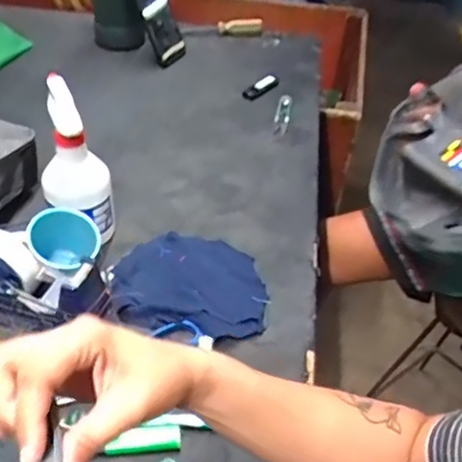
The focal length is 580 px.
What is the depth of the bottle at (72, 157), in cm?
65.6
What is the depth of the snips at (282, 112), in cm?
94.0
